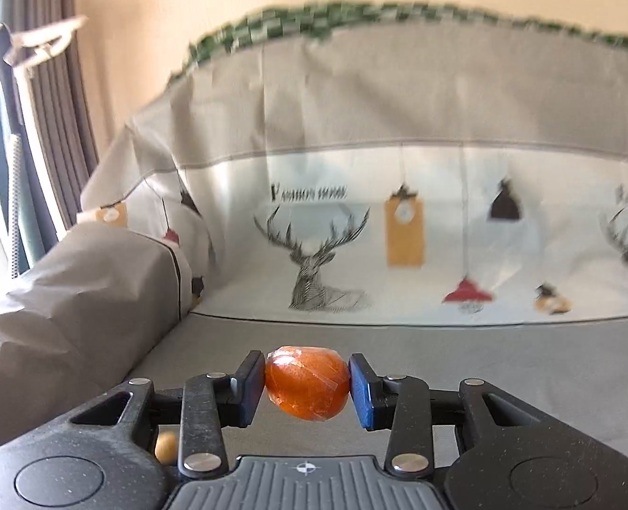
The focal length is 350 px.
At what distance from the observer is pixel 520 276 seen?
1.616 ft

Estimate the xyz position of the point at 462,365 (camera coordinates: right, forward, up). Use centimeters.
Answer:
(17.8, 37.8, -12.9)

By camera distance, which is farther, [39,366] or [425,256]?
[425,256]

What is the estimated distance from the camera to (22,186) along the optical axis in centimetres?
59.5

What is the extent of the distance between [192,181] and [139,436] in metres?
0.579

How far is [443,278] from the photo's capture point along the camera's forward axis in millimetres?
526

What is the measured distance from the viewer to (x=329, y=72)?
1.705ft

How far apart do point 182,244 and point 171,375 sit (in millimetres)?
211

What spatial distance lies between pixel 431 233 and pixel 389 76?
259 millimetres

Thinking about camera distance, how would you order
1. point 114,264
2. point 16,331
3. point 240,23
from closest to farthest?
point 16,331
point 114,264
point 240,23

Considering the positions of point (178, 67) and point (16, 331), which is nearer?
point (16, 331)

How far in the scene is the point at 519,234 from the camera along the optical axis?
0.492 m

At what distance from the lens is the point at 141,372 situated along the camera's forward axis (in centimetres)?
40.5

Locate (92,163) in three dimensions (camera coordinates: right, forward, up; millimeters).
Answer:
(-635, 849, 275)

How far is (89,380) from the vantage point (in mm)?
321

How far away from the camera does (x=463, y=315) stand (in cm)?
46.2

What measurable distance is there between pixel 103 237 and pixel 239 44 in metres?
0.437

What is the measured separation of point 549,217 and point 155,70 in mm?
905

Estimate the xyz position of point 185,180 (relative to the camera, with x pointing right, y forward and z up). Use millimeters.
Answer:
(-228, 589, 136)

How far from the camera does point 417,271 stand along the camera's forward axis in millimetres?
540

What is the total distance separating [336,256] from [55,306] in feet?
1.377

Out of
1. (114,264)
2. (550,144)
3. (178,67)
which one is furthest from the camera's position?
(178,67)
